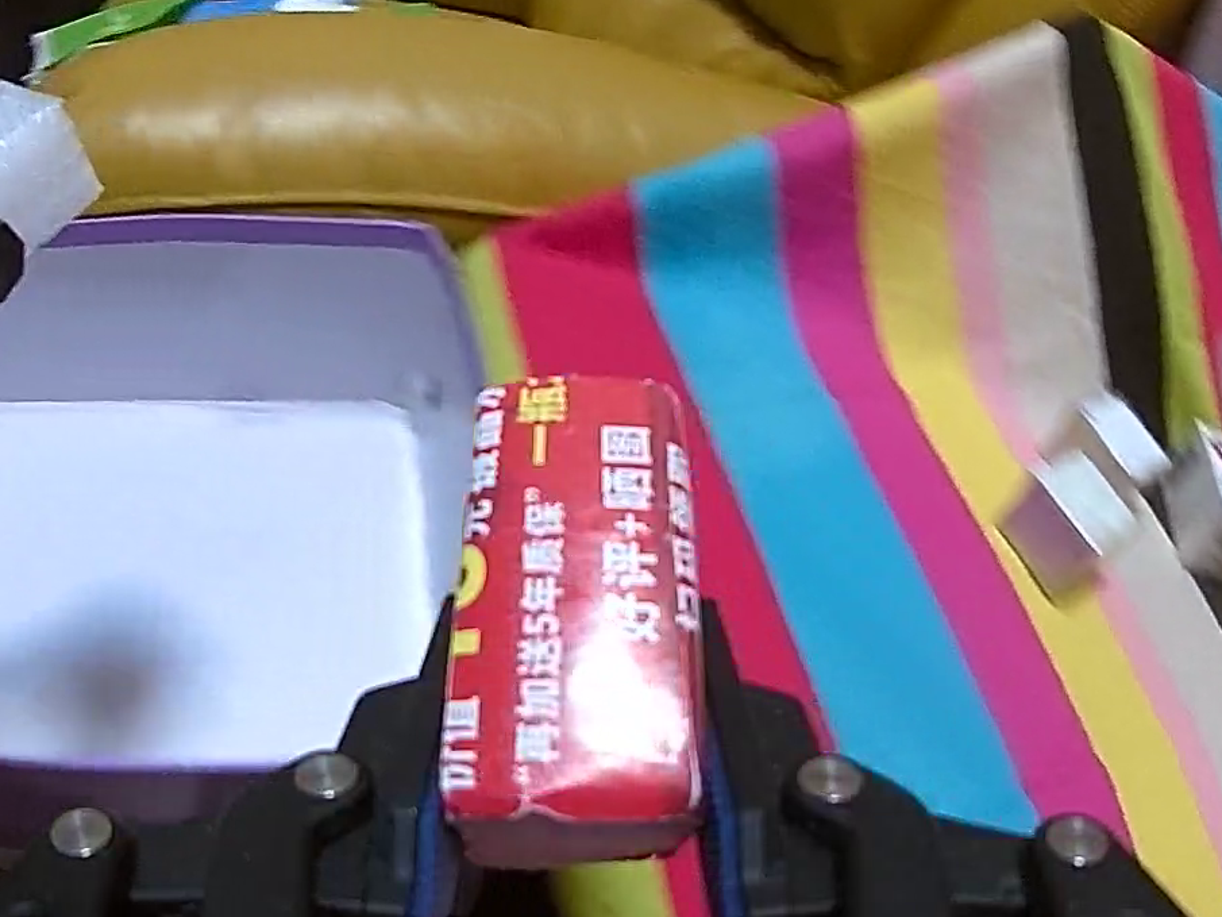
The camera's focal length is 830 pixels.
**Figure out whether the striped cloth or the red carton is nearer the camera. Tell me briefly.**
The red carton is closest.

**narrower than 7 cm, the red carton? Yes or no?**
Yes

